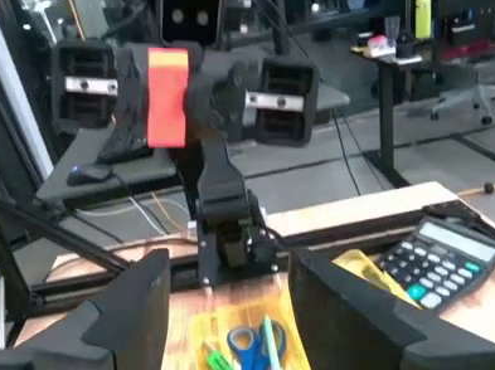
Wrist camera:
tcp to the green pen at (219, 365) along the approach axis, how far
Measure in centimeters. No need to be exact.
It's 29 centimeters.
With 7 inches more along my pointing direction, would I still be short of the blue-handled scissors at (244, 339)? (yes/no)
yes
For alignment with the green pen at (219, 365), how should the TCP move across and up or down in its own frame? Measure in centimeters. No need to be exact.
Go 2 centimeters right and 31 centimeters down.
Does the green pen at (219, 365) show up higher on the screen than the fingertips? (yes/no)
No.
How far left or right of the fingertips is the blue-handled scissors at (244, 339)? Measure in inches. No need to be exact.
My estimate is 2 inches right.
